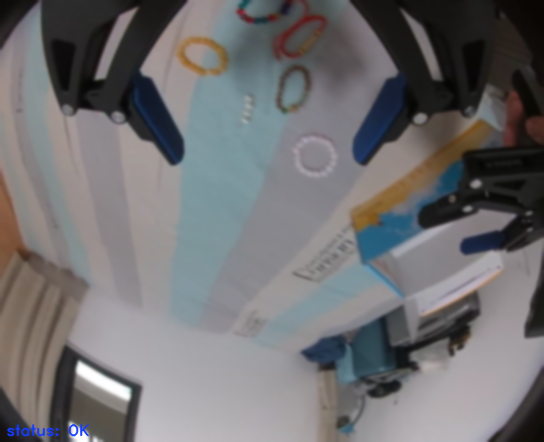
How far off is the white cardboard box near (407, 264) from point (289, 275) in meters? 0.320m
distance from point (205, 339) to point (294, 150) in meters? 1.027m
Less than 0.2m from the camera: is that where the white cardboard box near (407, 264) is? No
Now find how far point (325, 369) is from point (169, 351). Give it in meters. 0.882m
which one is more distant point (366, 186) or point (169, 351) Point (169, 351)
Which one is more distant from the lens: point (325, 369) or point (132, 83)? Point (325, 369)
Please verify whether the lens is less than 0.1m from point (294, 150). No
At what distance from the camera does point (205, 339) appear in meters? 0.932m
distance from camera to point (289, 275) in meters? 0.566m
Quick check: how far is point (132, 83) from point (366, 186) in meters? 0.355m
